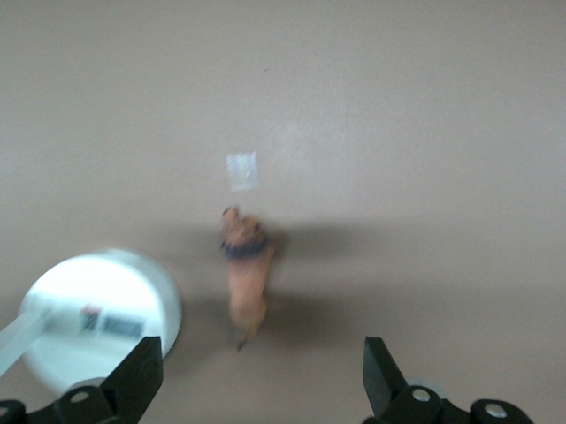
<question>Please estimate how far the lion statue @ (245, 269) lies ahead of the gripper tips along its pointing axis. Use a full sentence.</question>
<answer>The fingertips would draw even with the lion statue @ (245, 269) after a forward move of 7.9 cm.</answer>
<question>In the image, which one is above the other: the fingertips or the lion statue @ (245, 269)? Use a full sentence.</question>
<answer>The lion statue @ (245, 269) appears above the fingertips in the image.</answer>
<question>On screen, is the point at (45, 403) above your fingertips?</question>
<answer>No.</answer>
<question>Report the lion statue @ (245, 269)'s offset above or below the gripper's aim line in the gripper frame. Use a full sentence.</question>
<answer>The gripper's vertical error to the lion statue @ (245, 269), expressed in its own frame, is 1.7 cm up.</answer>
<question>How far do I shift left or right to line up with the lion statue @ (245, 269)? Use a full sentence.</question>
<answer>Laterally, the lion statue @ (245, 269) lies away from the gripper tips by 1.8 cm to the left.</answer>
